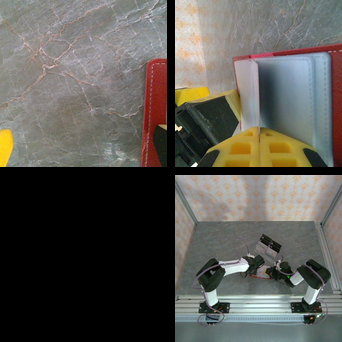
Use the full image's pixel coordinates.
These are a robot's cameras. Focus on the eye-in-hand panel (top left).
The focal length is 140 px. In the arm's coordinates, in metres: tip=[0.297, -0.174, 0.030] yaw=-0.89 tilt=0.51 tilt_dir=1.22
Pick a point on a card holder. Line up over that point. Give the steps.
Card holder: pixel (152, 112)
Where the gripper would land: (89, 123)
Offset right in the picture ≈ 0.044 m
Offset up in the picture ≈ 0.012 m
Picture right, in the arm's axes = (cos(yaw), sin(yaw)) = (cos(-0.89), sin(-0.89)) = (0.629, -0.777)
Picture up, in the arm's axes = (-sin(yaw), cos(yaw)) = (0.777, 0.629)
Move = offset right * picture right + offset up * picture up = 0.044 * (0.629, -0.777) + 0.012 * (0.777, 0.629) = (0.037, -0.027) m
New position = tip + move = (0.297, -0.174) + (0.037, -0.027) = (0.334, -0.201) m
Distance to move = sqrt(0.037^2 + (-0.027)^2) = 0.046 m
Lined up before the move (within 0.02 m)? 0.046 >= 0.02, so no
